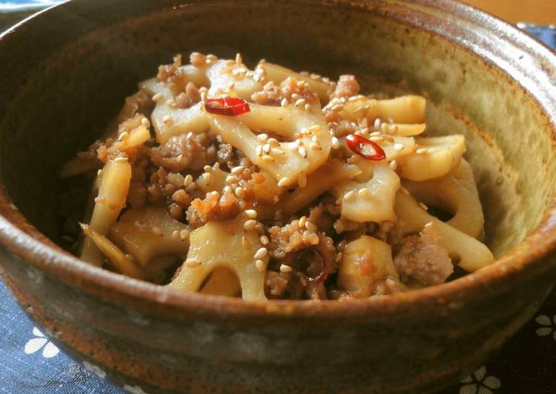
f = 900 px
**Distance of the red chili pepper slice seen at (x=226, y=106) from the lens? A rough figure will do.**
approximately 238mm

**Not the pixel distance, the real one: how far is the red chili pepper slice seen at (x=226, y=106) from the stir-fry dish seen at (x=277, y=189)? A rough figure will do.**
approximately 29mm

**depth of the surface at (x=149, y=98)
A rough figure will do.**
approximately 263mm

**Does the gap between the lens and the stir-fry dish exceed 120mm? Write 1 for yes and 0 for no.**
1

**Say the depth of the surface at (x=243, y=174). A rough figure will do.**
approximately 229mm

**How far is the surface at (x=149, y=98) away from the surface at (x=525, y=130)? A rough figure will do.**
approximately 108mm

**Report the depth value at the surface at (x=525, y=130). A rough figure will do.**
approximately 246mm

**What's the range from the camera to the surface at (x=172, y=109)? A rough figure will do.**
approximately 252mm

